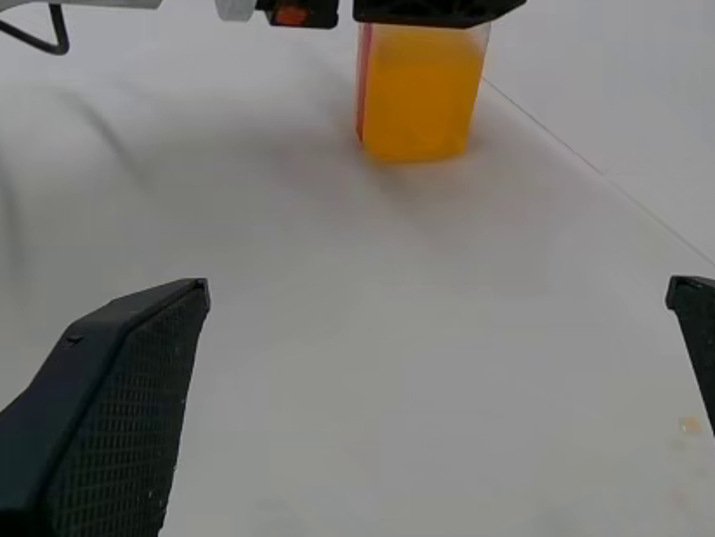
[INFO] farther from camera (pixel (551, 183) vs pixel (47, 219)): Pixel (551, 183).
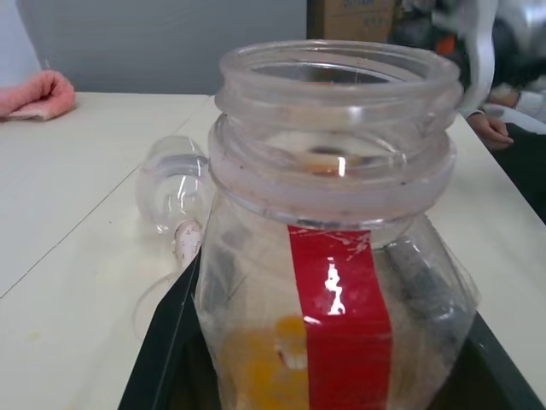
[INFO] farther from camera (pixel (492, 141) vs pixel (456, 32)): Pixel (492, 141).
